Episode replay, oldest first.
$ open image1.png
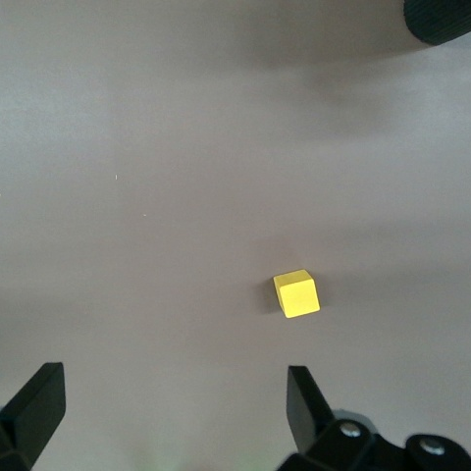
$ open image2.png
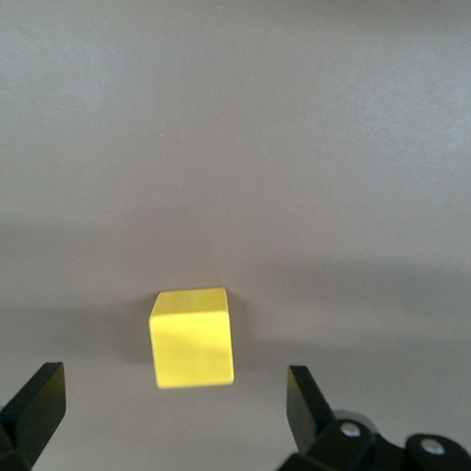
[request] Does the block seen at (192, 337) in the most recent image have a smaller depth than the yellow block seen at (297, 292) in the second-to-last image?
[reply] yep
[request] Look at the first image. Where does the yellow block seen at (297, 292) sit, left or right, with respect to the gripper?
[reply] right
